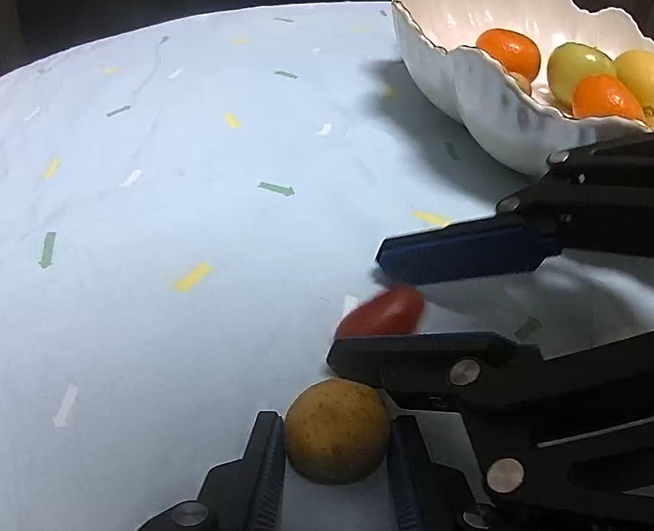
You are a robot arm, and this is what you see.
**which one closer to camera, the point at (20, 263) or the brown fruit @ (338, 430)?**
The brown fruit @ (338, 430)

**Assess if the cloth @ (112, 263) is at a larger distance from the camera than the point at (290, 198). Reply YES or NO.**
NO

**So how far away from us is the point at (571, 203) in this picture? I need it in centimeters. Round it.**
Roughly 12 centimeters

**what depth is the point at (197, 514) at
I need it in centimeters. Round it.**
Roughly 7 centimeters

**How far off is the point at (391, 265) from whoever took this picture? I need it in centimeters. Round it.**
Roughly 16 centimeters

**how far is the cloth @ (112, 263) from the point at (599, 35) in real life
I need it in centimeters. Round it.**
Roughly 38 centimeters

